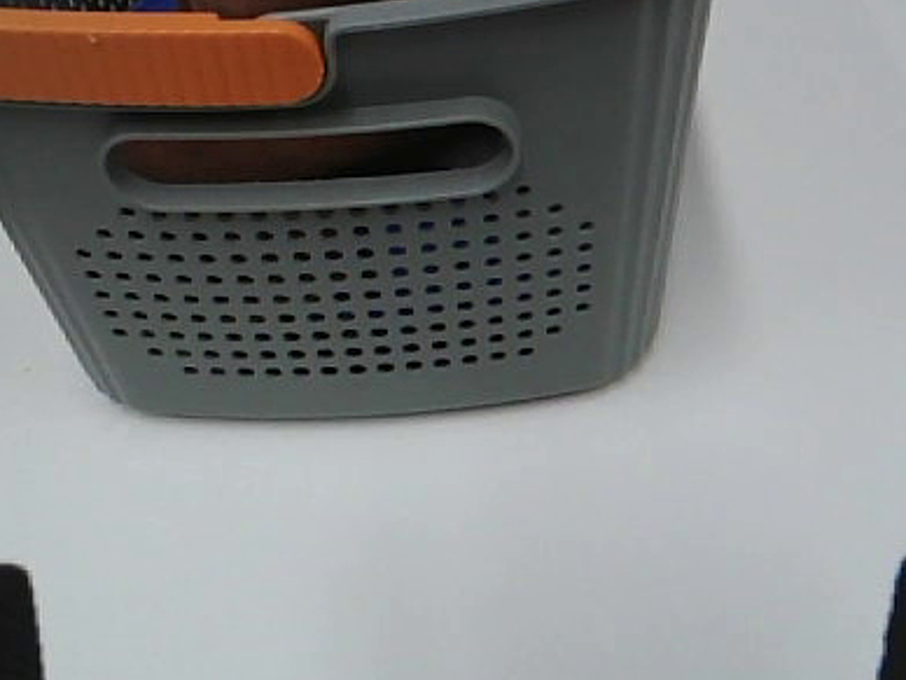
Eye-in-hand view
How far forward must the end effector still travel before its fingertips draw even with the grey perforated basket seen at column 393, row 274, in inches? 10.3 inches.
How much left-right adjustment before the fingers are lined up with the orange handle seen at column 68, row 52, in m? Left: 0.100 meters.
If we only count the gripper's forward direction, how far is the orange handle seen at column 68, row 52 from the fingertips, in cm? 21.0 centimeters.
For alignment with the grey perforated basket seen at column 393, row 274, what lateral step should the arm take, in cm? Left: 1.8 centimeters.
